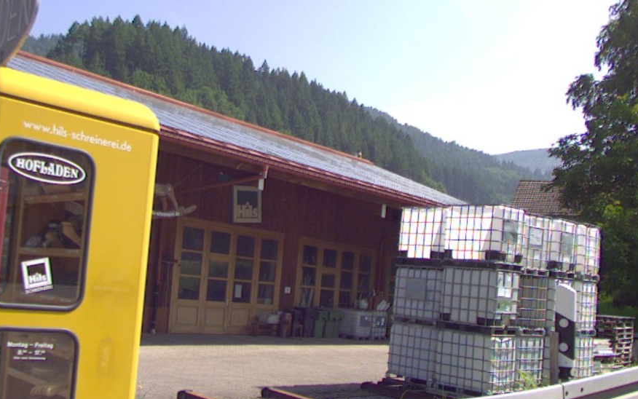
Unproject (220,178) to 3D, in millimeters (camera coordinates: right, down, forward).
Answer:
(-3262, -661, 23697)

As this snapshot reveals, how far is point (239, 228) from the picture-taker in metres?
24.4

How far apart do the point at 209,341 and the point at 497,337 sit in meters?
9.75

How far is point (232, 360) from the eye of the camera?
1706cm

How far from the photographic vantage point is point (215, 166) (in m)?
20.7

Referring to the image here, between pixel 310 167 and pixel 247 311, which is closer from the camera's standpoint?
pixel 310 167

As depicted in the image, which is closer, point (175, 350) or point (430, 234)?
point (430, 234)

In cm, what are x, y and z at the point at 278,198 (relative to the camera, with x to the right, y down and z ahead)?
(-148, -4, 2599)

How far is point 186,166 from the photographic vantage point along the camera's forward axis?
22.6 metres

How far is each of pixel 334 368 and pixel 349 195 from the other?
329 inches

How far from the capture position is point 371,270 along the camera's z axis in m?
30.5

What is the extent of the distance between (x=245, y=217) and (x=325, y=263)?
29.8 feet

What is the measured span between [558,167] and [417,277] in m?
18.7

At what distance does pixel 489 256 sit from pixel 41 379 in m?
8.30

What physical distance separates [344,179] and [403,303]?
7643 millimetres

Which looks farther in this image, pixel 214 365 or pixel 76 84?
pixel 214 365

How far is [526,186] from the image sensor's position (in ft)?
163

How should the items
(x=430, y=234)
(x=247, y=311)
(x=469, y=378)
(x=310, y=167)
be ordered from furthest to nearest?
(x=247, y=311), (x=310, y=167), (x=430, y=234), (x=469, y=378)

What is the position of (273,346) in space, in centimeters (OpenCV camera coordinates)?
(-137, 419, 2118)

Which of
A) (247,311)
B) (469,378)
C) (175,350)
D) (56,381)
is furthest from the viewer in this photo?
(247,311)

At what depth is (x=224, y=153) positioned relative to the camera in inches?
714

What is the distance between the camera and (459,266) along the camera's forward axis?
46.7 ft

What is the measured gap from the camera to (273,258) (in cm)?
2580
